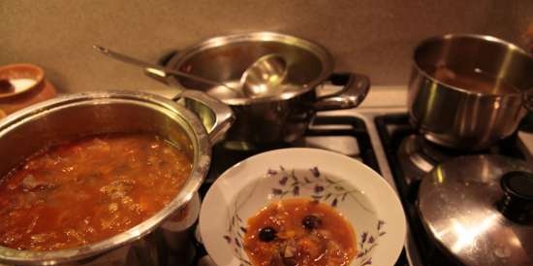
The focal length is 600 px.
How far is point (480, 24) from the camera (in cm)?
89.1
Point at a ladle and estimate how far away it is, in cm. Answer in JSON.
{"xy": [250, 80], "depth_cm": 90.4}
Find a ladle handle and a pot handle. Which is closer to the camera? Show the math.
Ladle handle: at (155, 67), depth ≈ 79.1 cm
Pot handle: at (208, 113), depth ≈ 69.0 cm
Depths: 69.0 < 79.1
Answer: pot handle
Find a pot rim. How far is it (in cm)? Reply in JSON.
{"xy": [259, 37], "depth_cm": 88.8}
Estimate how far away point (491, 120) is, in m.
0.733
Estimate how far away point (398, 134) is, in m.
0.863
